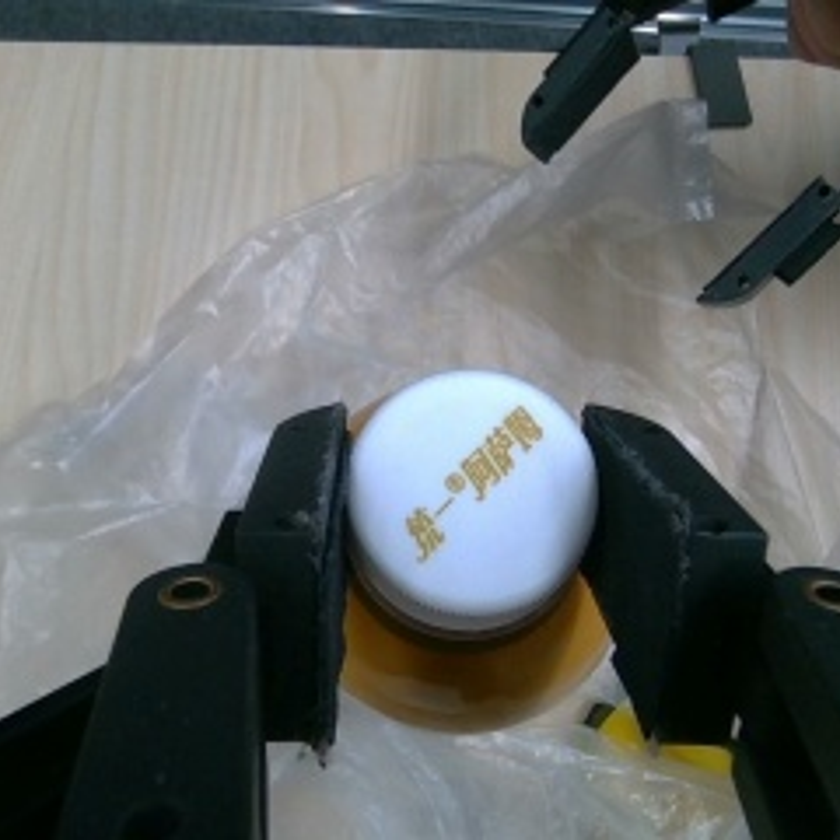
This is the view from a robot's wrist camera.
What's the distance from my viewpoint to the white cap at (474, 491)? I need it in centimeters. 9.0 centimeters
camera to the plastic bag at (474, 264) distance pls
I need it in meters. 0.304 meters
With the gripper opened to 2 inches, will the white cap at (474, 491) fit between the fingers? yes
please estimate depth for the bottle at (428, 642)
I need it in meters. 0.100 meters
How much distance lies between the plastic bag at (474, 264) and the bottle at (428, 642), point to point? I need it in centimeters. 22.5 centimeters
